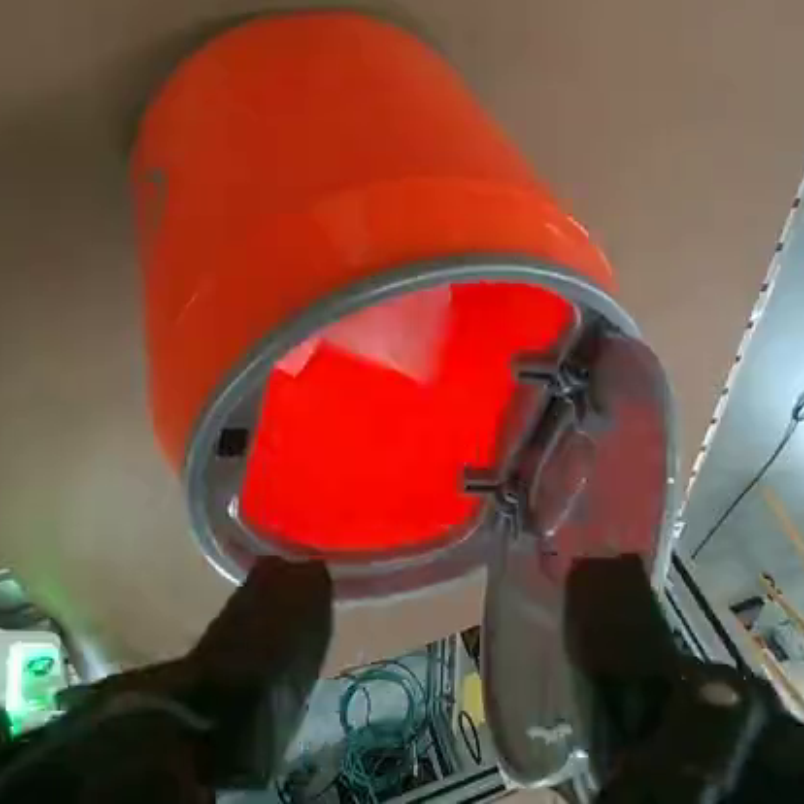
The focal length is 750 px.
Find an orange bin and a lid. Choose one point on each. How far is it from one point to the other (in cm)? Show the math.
Orange bin: pixel (354, 249), depth ≈ 21.2 cm
Lid: pixel (579, 488), depth ≈ 25.8 cm
Difference in the image plane ≈ 10.2 cm
Depth difference = 25.8 - 21.2 = 4.6 cm
Total distance = sqrt(difference in the image plane^2 + depth difference^2) = sqrt(10.2^2 + 4.6^2) = 11.2 cm
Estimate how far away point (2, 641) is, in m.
0.501
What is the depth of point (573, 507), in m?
0.259
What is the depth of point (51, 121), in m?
0.332
